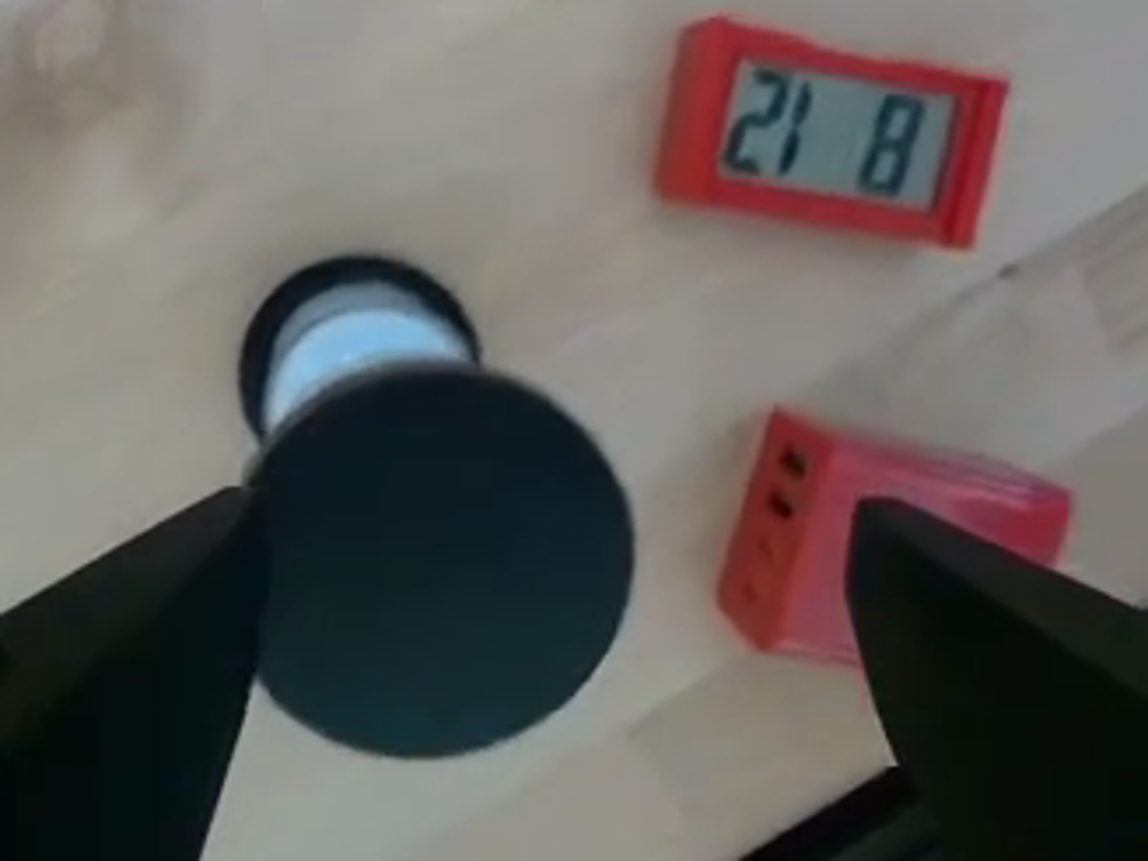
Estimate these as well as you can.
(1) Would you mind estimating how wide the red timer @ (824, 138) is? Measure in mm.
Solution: 32
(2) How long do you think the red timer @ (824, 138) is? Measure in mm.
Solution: 64
